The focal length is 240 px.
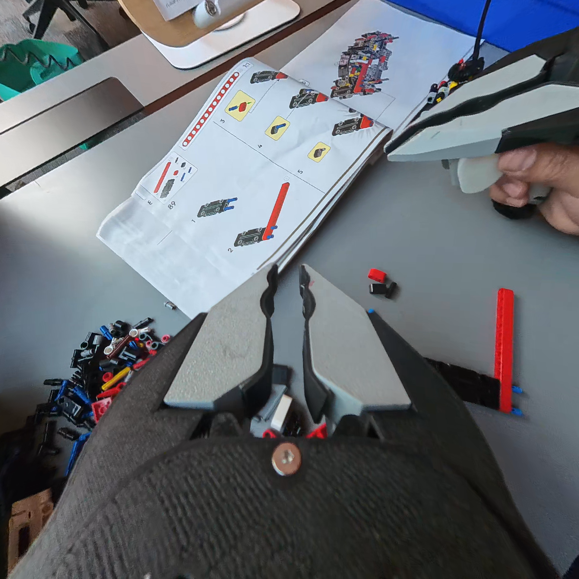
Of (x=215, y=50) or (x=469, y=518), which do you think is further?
(x=215, y=50)

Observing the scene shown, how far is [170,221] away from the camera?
0.26 m

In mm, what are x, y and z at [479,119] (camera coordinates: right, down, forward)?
(119, -107, 153)

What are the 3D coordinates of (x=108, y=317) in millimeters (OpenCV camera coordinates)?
(-173, 27, 233)

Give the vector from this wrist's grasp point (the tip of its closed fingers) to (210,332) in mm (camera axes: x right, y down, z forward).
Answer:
(-28, 30, -66)

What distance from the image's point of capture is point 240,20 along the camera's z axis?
381 mm

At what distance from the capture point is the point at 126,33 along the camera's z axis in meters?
1.59

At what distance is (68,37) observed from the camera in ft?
5.21

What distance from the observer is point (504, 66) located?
6.48 inches

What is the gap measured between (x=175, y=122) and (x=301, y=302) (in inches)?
11.63

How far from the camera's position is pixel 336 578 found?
0.04 metres

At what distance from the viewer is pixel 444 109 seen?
17.0 cm

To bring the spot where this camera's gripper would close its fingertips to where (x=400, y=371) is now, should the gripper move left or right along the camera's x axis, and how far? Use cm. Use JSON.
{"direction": "right", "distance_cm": 3.3}

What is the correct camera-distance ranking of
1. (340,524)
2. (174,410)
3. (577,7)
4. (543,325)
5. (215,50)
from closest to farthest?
(340,524) < (174,410) < (543,325) < (577,7) < (215,50)

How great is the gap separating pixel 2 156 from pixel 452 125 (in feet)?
1.66

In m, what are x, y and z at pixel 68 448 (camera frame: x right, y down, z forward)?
(-0.177, 0.127, 0.195)

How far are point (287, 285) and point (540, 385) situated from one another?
22.2 cm

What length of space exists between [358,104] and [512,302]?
0.28 m

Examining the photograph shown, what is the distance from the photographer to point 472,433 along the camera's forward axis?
58 mm

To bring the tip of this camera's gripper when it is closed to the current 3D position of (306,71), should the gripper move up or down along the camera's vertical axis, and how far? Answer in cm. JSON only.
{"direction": "up", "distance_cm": 28.2}

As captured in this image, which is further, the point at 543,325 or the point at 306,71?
the point at 306,71

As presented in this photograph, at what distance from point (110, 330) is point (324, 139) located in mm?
280

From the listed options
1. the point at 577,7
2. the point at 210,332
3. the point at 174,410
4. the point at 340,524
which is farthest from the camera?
the point at 577,7

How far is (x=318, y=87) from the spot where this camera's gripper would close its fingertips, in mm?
299

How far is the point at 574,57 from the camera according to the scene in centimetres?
14.6

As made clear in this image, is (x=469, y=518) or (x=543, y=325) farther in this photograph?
(x=543, y=325)

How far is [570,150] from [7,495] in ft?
1.52
